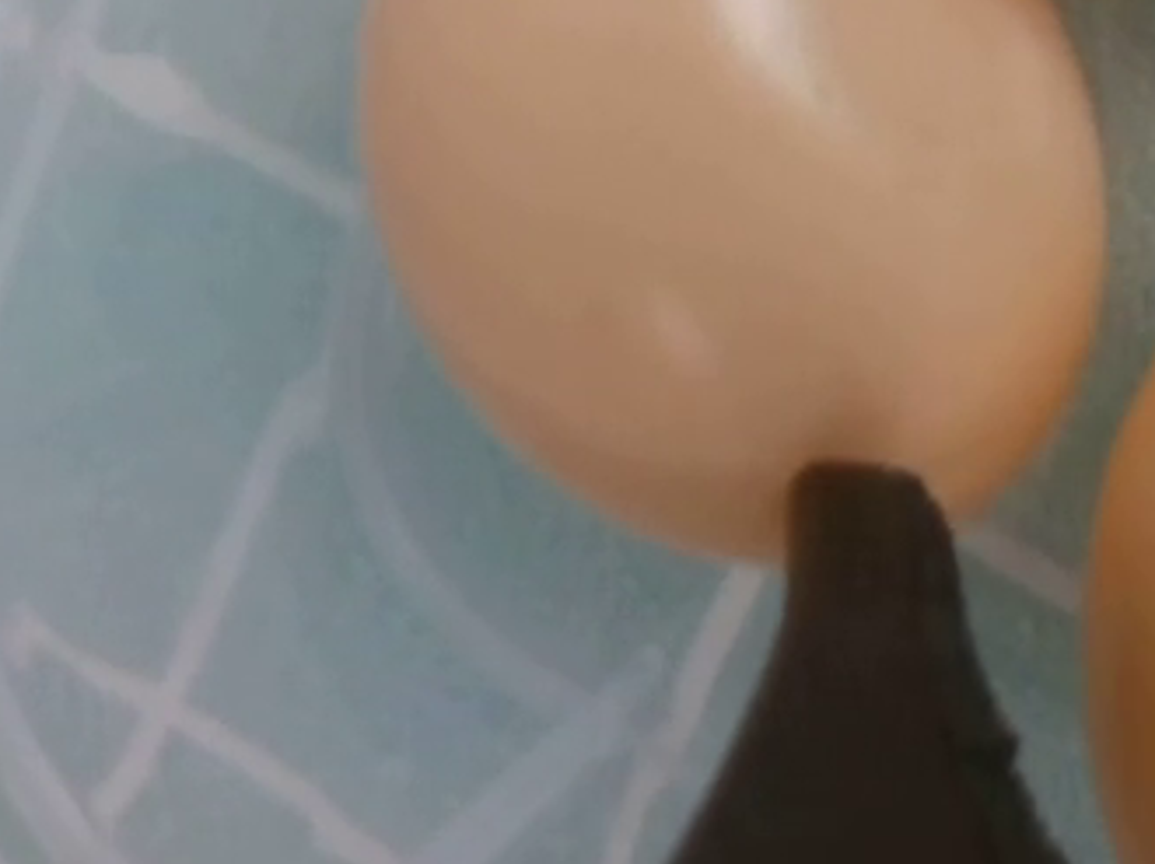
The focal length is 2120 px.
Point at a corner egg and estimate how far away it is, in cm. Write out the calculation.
Pixel: (719, 131)
Opposite edges: (384, 230), (1070, 59)
Apparent span = √((1070 - 384)² + (230 - 59)²) = 707 px
Physical span ≈ 4.4 cm
Depth = focal length · physical span / apparent span = 2120 · 4.4 / 707 = 13.2 cm
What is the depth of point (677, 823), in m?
0.17
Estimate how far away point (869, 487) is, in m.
0.12
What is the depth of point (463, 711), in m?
0.17
